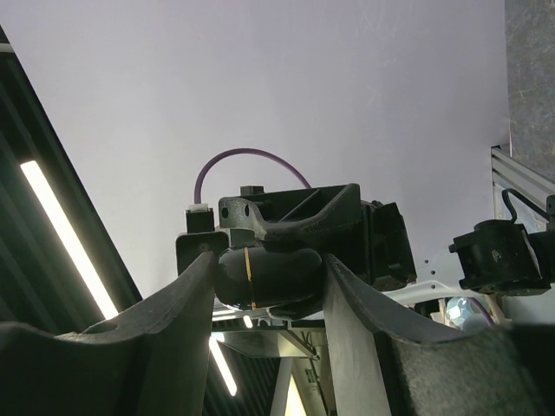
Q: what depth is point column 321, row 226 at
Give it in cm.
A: 15.1 cm
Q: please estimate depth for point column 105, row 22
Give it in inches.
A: 26.5 in
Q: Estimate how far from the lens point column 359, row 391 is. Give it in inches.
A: 3.2 in
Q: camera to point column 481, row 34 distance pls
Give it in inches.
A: 23.0 in
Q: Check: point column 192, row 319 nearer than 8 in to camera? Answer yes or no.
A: Yes
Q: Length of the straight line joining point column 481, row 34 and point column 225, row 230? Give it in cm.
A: 60.2 cm
